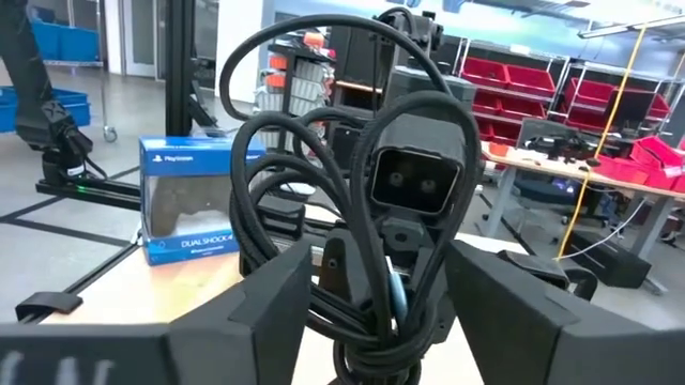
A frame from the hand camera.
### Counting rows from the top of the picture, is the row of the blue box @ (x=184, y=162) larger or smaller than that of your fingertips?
smaller

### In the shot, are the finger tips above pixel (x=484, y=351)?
yes

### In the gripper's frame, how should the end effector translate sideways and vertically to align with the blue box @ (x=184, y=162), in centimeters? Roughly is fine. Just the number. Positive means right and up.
[-23, -7]

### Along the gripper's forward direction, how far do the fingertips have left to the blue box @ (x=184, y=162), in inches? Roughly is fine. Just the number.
14

